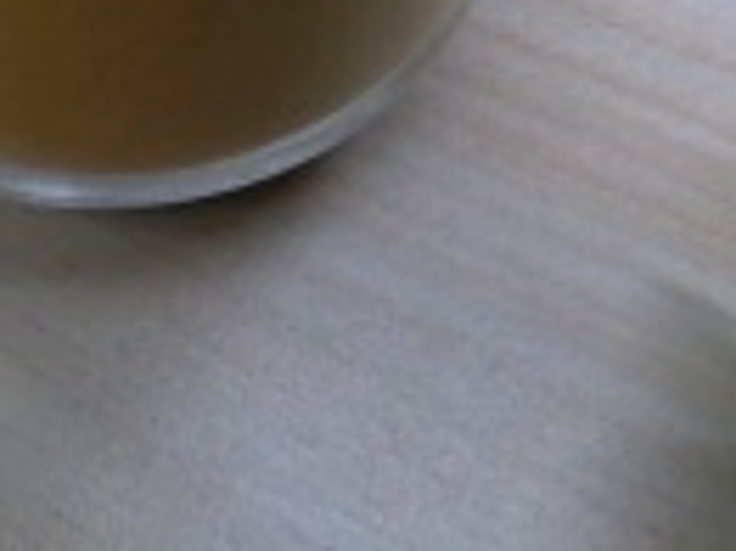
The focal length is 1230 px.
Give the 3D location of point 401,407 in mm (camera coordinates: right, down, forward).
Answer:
(3, 13, 132)

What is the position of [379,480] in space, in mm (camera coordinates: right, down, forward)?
(0, 20, 128)

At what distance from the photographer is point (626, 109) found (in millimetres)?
151

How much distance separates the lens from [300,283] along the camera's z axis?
134 millimetres

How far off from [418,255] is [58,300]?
3.9 cm

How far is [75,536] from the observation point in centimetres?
11.9

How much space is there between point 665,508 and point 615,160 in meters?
0.039

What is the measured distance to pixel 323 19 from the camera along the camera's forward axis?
4.30 inches

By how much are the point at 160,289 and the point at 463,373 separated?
0.107 feet

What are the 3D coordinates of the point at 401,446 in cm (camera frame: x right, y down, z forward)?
(0.3, 1.7, 13.0)

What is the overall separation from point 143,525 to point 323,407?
0.073ft

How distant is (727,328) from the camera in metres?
0.142

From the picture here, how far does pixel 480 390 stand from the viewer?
0.134 meters

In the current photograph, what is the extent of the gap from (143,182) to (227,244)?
0.017 m

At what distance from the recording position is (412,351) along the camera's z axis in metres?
0.134

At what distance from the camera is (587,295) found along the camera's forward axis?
14.1 centimetres

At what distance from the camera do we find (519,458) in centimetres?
13.2

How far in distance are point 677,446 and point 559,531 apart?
0.051ft
